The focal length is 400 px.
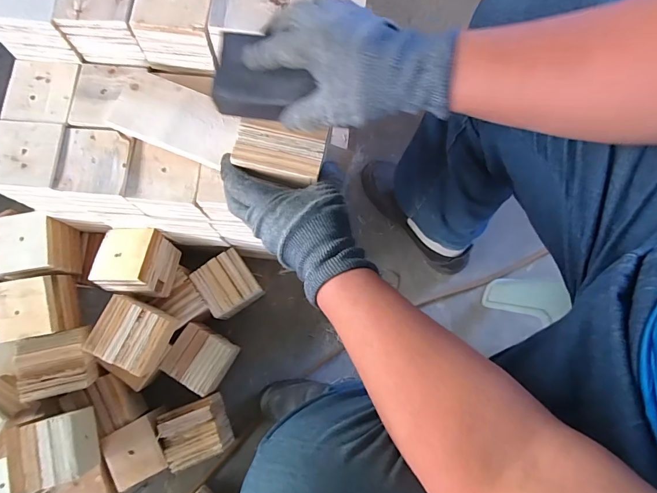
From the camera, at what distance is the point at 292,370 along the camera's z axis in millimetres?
746

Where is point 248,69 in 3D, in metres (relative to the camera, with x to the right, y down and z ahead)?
(-0.077, -0.168, 0.378)

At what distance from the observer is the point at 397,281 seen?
2.593ft

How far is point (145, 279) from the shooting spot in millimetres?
608

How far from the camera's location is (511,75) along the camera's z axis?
303mm

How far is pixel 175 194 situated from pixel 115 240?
0.209m

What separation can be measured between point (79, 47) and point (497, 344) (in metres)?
0.846

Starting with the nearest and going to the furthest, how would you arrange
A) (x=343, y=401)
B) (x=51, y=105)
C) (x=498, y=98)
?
(x=498, y=98) → (x=343, y=401) → (x=51, y=105)

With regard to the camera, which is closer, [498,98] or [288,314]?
[498,98]

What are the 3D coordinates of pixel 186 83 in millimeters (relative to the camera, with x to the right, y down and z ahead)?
(-197, -226, 548)

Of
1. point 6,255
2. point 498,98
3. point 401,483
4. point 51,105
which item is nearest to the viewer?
point 401,483

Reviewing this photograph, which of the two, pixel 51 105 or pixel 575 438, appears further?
pixel 51 105

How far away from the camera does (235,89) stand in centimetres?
37.6

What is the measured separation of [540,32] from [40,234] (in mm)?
707

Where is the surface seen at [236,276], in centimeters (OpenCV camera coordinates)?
(-16.5, 5.4, 69.6)

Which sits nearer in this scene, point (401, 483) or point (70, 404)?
point (401, 483)

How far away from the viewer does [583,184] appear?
0.387m

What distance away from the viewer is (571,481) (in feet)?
0.674

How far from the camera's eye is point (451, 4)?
102.8 centimetres

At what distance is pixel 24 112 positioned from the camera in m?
0.518

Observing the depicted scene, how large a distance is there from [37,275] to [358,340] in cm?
57.2

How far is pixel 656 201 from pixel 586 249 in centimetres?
6.8

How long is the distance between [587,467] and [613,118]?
237mm
